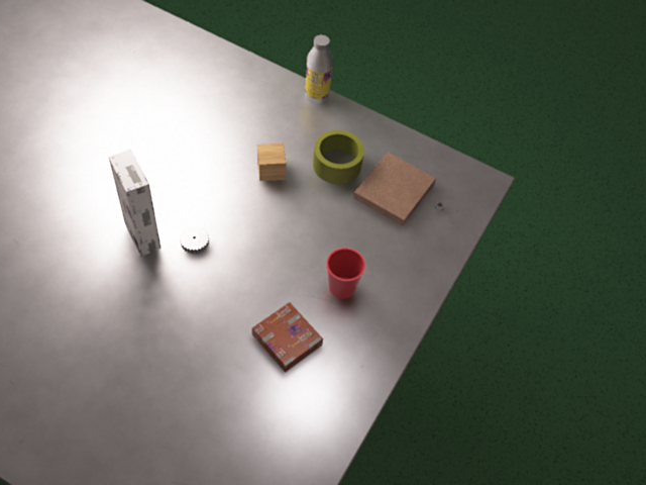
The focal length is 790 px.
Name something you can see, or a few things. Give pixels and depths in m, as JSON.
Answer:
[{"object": "block", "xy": [271, 162], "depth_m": 1.489}, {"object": "gear", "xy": [194, 239], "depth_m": 1.423}, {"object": "cup", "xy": [344, 268], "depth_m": 1.395}]

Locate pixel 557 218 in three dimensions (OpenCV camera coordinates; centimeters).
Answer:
(81.3, -8.2, 271.6)

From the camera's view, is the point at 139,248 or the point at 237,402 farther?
the point at 139,248

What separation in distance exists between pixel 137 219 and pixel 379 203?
0.445m

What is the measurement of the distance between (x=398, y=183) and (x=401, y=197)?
0.112ft

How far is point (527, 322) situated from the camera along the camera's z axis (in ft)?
8.125

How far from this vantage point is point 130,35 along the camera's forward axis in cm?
172.3

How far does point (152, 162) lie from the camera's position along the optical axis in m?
1.534

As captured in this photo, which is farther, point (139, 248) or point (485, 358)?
point (485, 358)

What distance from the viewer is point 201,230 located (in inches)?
56.48

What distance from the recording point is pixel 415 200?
59.00 inches

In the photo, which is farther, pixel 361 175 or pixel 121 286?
pixel 361 175

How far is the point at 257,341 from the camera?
52.50 inches

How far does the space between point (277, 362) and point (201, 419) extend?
15.3cm

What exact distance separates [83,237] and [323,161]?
0.459m

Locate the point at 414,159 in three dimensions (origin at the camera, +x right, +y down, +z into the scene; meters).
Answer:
(0.183, -0.167, 1.583)

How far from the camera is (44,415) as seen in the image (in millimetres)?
1241

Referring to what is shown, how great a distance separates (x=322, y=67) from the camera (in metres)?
1.562
